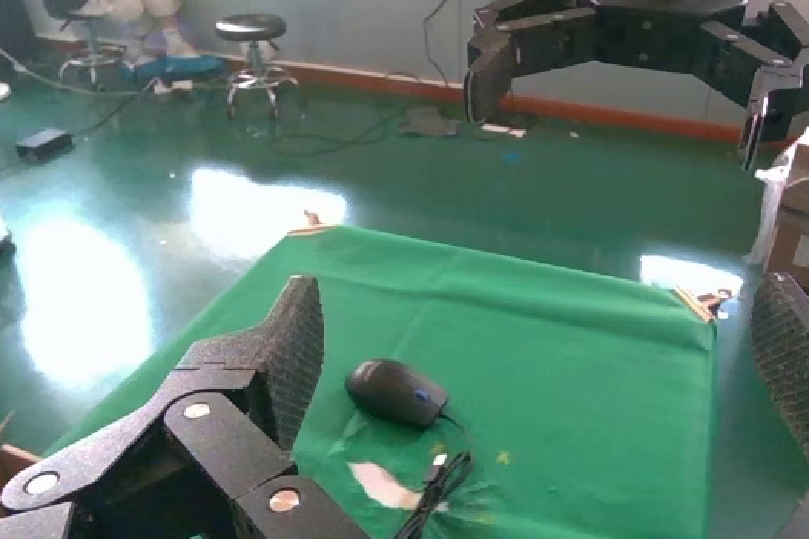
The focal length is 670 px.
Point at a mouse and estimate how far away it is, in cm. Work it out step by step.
Position in the image: (395, 392)
Edge pixels: (349, 375), (443, 410)
Size in the image = √((443 − 349)² + (410 − 375)²) = 100 px
Real size ≈ 10.2 cm
Distance = focal length × real size ÷ size in the image = 670 × 10.2 ÷ 100 = 68.3 cm
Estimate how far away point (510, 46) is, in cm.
29.9
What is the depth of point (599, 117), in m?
3.65
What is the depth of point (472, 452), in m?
0.65
